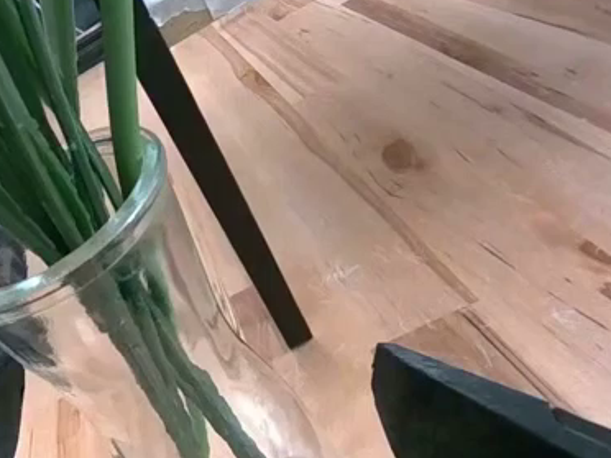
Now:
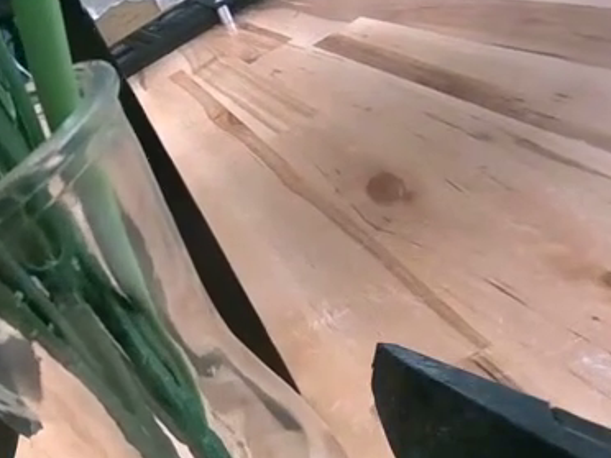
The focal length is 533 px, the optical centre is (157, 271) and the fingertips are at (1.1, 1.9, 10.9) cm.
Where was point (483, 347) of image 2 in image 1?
[471, 302]
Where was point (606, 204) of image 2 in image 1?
[595, 179]
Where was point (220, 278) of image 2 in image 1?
[251, 239]
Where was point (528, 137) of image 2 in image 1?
[536, 112]
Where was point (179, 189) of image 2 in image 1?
[209, 145]
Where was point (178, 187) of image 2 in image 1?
[208, 144]
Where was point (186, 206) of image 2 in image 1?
[216, 161]
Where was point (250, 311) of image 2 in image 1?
[274, 266]
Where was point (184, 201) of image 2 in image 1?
[214, 156]
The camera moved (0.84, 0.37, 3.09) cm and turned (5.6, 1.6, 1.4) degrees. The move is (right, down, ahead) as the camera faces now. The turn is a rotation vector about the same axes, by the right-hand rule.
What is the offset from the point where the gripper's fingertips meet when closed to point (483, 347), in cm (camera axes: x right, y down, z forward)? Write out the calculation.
Same point in image 1: (471, 302)
Lens distortion: small
With the camera's turn undone = (471, 302) rotated by (-5.6, -1.6, -1.4) degrees = (455, 346)
Shift in x = 455 − 483 = -28 px
Pixels from centre = 455 − 157 = 298 px
Depth = (focal length × move right − pixels from centre × move ahead) / shift = (533 × 0.84 − 298 × 3.09) / (-28) = (447.72 − 920.82) / (-28) = -473.1 / (-28) = 16.9 cm
Right of the camera = (x − centre x) × depth / focal length = (483 − 157) × 16.9 / 533 = 10.3 cm
Down from the camera = (y − centre y) × depth / focal length = (347 − 271) × 16.9 / 533 = 2.4 cm
Offset = (right, down, depth) − fingertips = (10.3, 2.4, 16.9) − (1.1, 1.9, 10.9) = (9.2, 0.5, 6.0) cm
Between the fingers? no
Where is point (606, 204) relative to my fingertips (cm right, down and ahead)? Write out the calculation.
Same point in image 1: (595, 179)
Lens distortion: small
With the camera's turn undone = (595, 179) rotated by (-5.6, -1.6, -1.4) degrees = (564, 223)
Shift in x = 564 − 606 = -42 px
Pixels from centre = 564 − 157 = 407 px
Depth = (focal length × move right − pixels from centre × move ahead) / shift = (533 × 0.84 − 407 × 3.09) / (-42) = (447.72 − 1257.63) / (-42) = -809.91 / (-42) = 19.3 cm
Right of the camera ≈ 16.5 cm
Down from the camera ≈ -2.5 cm
Offset = (right, down, depth) − fingertips = (16.5, -2.5, 19.3) − (1.1, 1.9, 10.9) = (15.4, -4.4, 8.4) cm
Between the fingers? no
